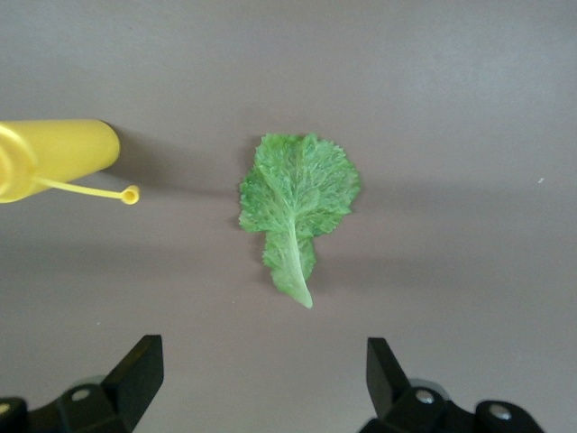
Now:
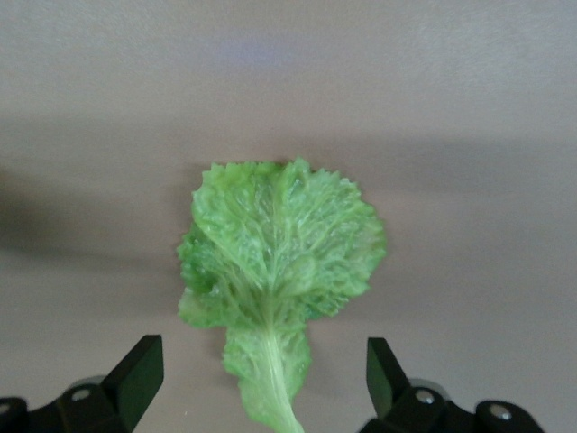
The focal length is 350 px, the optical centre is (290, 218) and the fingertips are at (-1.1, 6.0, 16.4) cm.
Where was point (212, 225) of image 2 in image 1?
[265, 166]
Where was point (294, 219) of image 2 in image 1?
[308, 167]
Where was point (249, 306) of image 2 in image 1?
[281, 218]
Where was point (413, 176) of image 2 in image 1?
[375, 145]
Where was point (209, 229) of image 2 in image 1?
[263, 168]
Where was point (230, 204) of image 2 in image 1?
[274, 156]
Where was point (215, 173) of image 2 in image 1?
[267, 138]
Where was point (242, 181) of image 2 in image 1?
[280, 145]
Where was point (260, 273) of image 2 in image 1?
[288, 197]
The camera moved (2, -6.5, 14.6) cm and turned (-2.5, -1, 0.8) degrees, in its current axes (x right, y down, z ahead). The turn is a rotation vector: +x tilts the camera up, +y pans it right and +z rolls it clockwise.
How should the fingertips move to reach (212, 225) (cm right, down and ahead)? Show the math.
Match in image 1: (265, 166)
Lens distortion: small
With the camera's turn undone = (265, 166) rotated by (2.5, 1, -0.8) degrees = (270, 151)
Disparity in y = 151 − 225 = -74 px
Pixels from centre = 151 − 218 = -67 px
Depth = (focal length × move down − pixels from centre × move ahead) / disparity = (350 × (-6.5) − (-67) × 14.6) / (-74) = (-2275 − (-978.2)) / (-74) = -1296.8 / (-74) = 17.5 cm
Right of the camera = (x − centre x) × depth / focal length = (212 − 290) × 17.5 / 350 = -3.9 cm
Down from the camera = (y − centre y) × depth / focal length = (225 − 218) × 17.5 / 350 = 0.3 cm
From the fingertips = (right, down, depth) − fingertips = (-3.9, 0.3, 17.5) − (-1.1, 6.0, 16.4) = (-2.8, -5.7, 1.1) cm
Between the fingers? no
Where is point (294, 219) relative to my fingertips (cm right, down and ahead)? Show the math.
Match in image 1: (308, 167)
Lens distortion: small
With the camera's turn undone = (308, 167) rotated by (2.5, 1, -0.8) degrees = (313, 151)
Disparity in y = 151 − 219 = -68 px
Pixels from centre = 151 − 218 = -67 px
Depth = (focal length × move down − pixels from centre × move ahead) / disparity = (350 × (-6.5) − (-67) × 14.6) / (-68) = (-2275 − (-978.2)) / (-68) = -1296.8 / (-68) = 19.1 cm
Right of the camera = (x − centre x) × depth / focal length = (294 − 290) × 19.1 / 350 = 0.2 cm
Down from the camera = (y − centre y) × depth / focal length = (219 − 218) × 19.1 / 350 = 0.1 cm
From the fingertips = (right, down, depth) − fingertips = (0.2, 0.1, 19.1) − (-1.1, 6.0, 16.4) = (1.3, -5.9, 2.7) cm
Between the fingers? no
